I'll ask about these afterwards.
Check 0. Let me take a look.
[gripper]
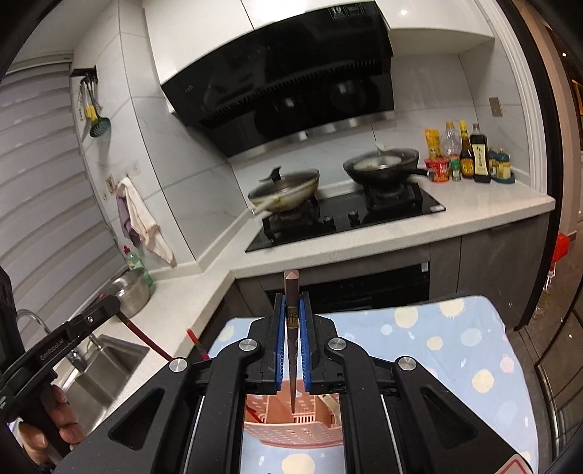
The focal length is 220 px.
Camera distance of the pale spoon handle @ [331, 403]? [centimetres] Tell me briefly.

Roughly 24.7cm.

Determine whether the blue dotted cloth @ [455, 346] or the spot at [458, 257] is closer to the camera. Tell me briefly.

The blue dotted cloth @ [455, 346], by the look of it.

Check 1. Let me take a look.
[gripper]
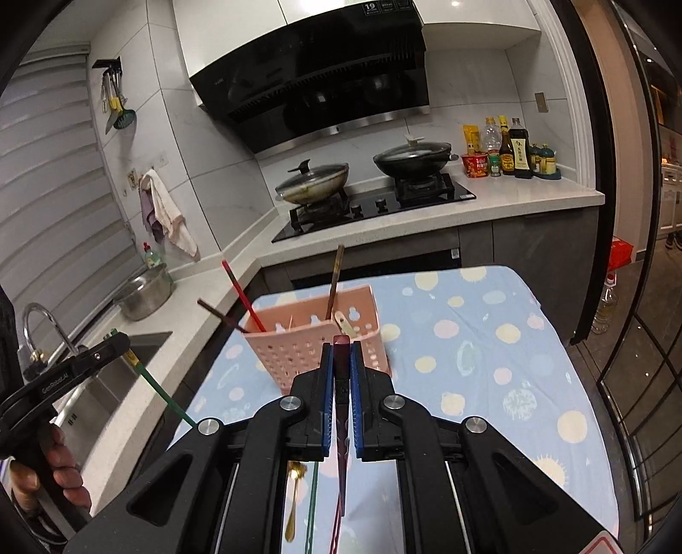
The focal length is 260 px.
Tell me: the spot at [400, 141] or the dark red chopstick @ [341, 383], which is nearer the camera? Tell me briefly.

The dark red chopstick @ [341, 383] sits closer.

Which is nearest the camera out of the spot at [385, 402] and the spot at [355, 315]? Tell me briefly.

Should be the spot at [385, 402].

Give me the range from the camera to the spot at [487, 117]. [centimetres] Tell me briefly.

Somewhere near 92.0cm.

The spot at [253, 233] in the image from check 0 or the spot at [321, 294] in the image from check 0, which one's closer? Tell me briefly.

Closer: the spot at [321, 294] in the image from check 0

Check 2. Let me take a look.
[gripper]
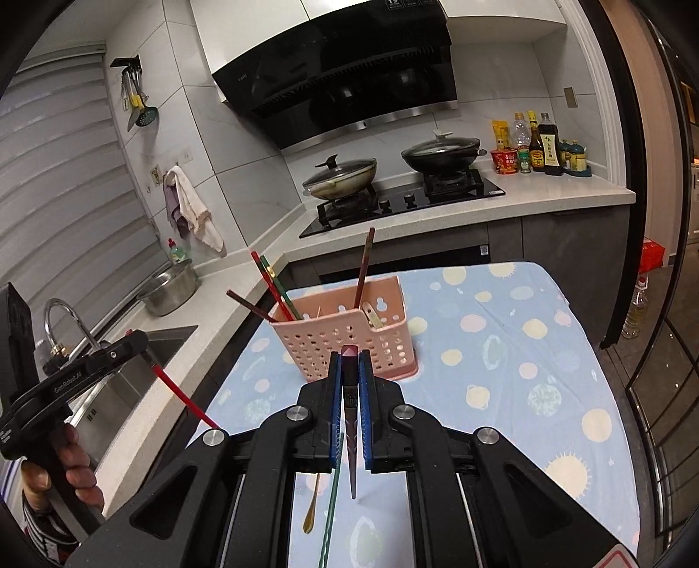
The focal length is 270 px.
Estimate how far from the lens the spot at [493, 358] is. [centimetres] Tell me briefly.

36.3cm, roughly.

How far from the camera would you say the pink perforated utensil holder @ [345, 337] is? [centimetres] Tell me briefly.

It's 35.9cm away.

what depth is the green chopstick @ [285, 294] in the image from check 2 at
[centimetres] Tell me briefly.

I'd estimate 40.6cm.

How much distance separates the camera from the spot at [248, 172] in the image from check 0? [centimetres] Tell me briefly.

The depth is 121.3cm.

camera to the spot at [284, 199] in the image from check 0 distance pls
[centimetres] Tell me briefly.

Maybe 83.9cm.

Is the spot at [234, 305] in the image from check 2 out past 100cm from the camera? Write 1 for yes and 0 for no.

0

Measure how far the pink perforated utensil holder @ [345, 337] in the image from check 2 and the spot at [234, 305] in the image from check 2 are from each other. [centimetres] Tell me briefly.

I get 44.2cm.

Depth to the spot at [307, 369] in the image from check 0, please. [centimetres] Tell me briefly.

6.8cm from the camera.

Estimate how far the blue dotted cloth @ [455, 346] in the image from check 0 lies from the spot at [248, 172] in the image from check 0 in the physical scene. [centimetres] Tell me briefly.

I'd say 121.8cm.

